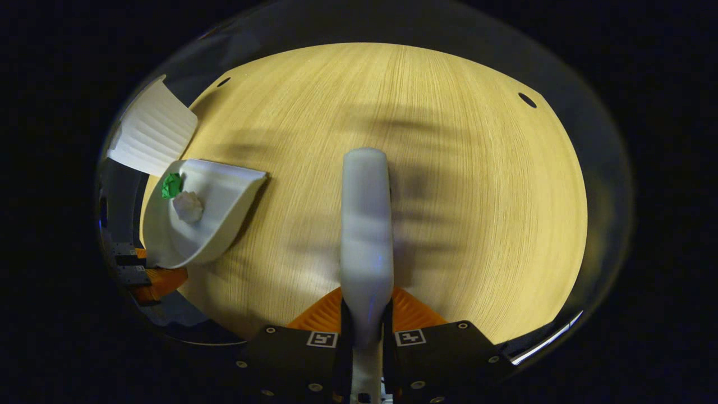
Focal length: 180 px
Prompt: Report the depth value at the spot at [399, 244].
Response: 6 inches

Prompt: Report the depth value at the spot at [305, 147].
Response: 7 inches

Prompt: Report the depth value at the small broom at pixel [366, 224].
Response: 4 inches

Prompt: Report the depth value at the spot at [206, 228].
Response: 7 inches

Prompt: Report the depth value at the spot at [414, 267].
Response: 6 inches

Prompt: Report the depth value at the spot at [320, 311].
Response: 4 inches

